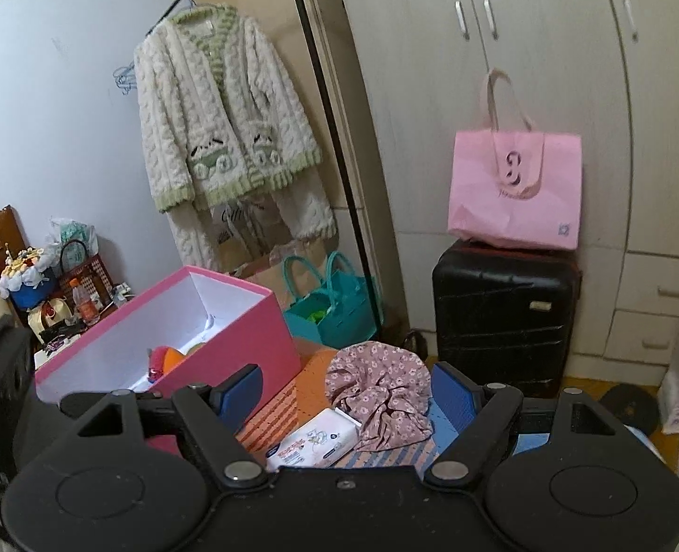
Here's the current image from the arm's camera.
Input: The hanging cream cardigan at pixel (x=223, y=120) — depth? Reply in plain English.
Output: The distance from the camera to the hanging cream cardigan at pixel (x=223, y=120) is 92.8 cm.
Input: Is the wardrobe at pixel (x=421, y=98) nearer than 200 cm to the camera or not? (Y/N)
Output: Y
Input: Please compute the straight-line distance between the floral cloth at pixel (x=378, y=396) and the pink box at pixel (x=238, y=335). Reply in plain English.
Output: The direct distance between the floral cloth at pixel (x=378, y=396) and the pink box at pixel (x=238, y=335) works out to 14.3 cm.
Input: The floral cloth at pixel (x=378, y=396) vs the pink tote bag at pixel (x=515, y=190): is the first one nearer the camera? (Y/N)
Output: Y
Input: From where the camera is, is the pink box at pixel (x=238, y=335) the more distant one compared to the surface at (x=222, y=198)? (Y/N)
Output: N
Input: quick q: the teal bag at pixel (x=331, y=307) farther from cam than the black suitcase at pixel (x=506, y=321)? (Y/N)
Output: Y
